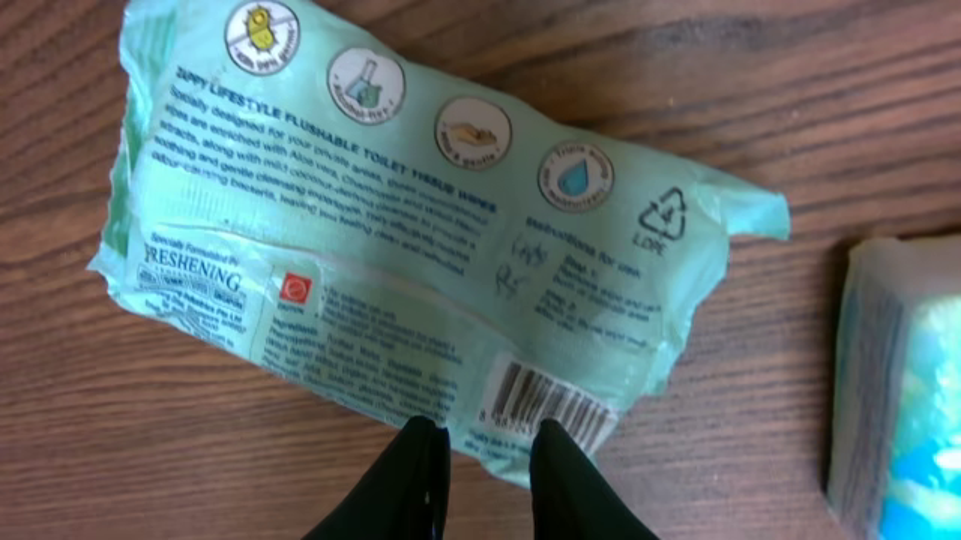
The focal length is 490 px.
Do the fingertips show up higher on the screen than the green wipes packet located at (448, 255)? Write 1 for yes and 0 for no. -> 0
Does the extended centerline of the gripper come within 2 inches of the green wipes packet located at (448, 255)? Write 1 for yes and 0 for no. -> 1
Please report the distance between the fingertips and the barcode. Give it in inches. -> 0.7 inches
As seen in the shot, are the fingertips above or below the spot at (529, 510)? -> above
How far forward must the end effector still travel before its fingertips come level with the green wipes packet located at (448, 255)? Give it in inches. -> 0.7 inches
